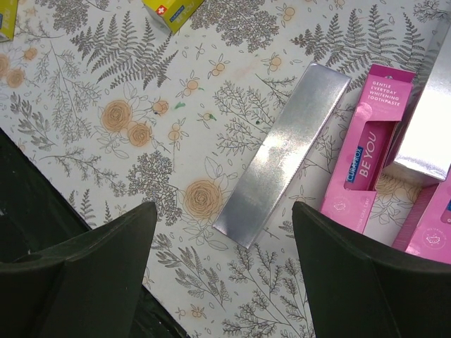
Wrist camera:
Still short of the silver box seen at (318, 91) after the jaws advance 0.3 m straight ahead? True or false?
False
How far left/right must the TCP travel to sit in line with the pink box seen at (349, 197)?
Right by 0.102 m
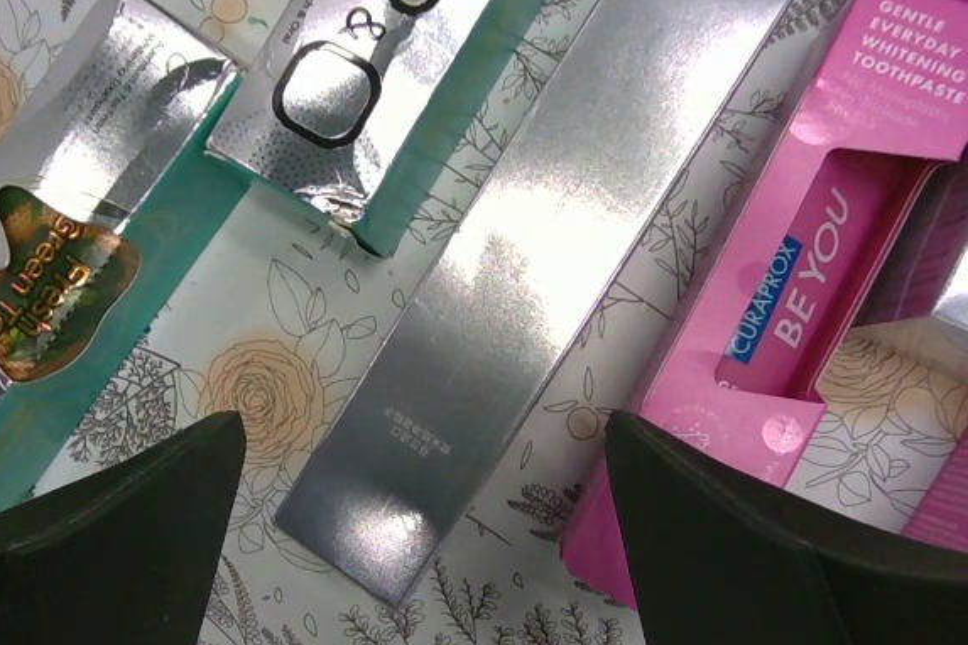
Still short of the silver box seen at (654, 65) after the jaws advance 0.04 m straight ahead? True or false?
True
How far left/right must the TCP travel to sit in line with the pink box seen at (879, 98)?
Right by 0.104 m
